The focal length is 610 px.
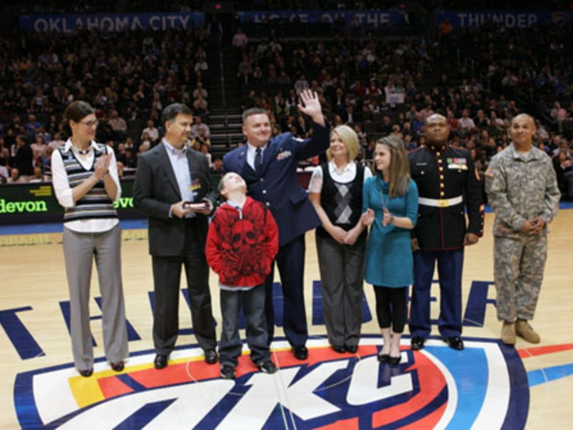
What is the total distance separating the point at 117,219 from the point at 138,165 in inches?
17.0

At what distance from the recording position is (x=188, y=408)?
386 cm

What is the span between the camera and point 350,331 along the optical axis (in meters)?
4.81

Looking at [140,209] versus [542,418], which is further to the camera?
[140,209]

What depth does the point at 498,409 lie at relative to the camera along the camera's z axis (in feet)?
12.4

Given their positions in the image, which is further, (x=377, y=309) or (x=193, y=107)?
(x=193, y=107)

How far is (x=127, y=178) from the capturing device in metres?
12.5

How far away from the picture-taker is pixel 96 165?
4139mm

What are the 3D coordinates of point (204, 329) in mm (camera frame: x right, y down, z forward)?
(-627, 875, 4671)

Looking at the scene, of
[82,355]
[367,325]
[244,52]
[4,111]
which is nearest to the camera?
[82,355]

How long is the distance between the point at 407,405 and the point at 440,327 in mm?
1236

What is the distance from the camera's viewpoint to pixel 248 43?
837 inches

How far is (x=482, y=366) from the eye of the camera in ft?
14.6

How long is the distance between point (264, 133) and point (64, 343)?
2.53 metres

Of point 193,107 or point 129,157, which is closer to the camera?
point 129,157

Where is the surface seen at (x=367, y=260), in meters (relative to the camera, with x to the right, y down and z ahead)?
(0.61, 0.35, 4.61)

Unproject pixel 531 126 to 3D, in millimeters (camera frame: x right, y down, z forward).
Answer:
(1889, -679, 4713)

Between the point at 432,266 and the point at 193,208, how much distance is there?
1958mm

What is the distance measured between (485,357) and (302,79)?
1526cm

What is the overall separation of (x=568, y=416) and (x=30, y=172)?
12.9m

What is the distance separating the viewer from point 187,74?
18557mm

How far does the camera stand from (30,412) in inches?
152

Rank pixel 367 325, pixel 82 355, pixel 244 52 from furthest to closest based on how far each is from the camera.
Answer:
pixel 244 52 > pixel 367 325 > pixel 82 355
